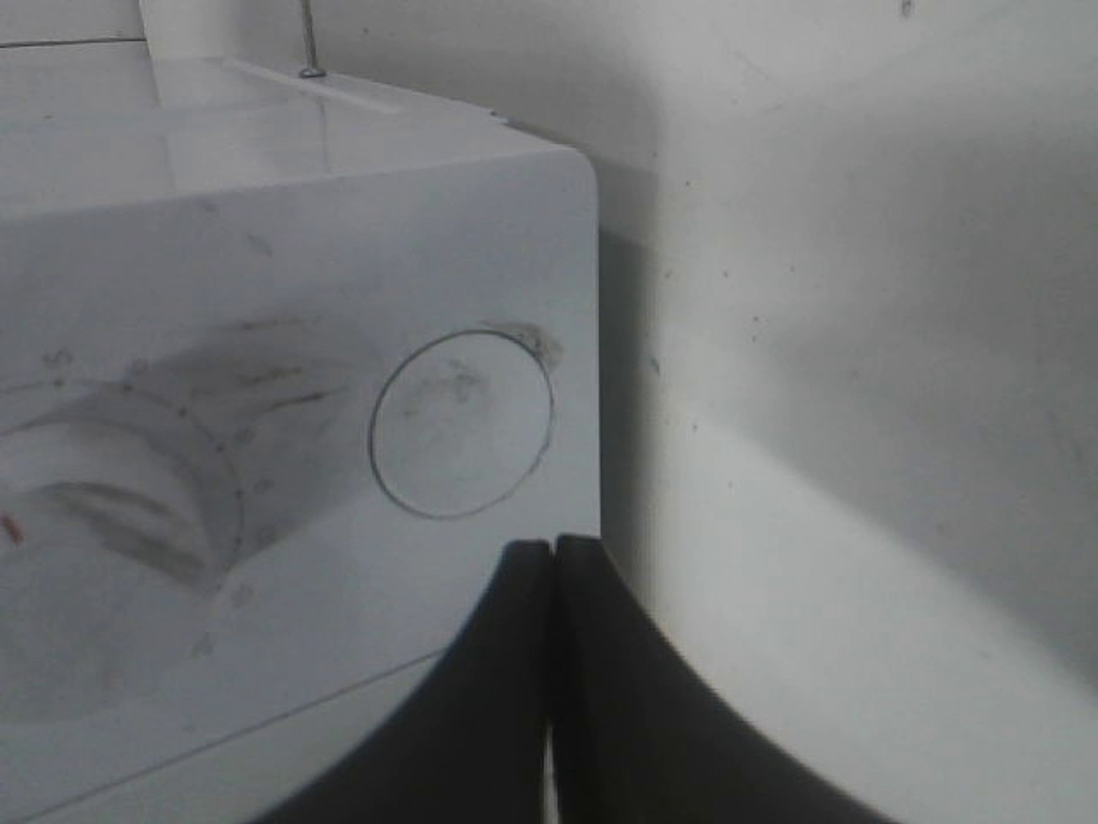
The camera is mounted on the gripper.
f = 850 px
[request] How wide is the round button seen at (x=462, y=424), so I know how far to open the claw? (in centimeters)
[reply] Somewhere near 3.6 centimeters.
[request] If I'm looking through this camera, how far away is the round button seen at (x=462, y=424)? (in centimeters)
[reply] It's about 15.3 centimeters away.
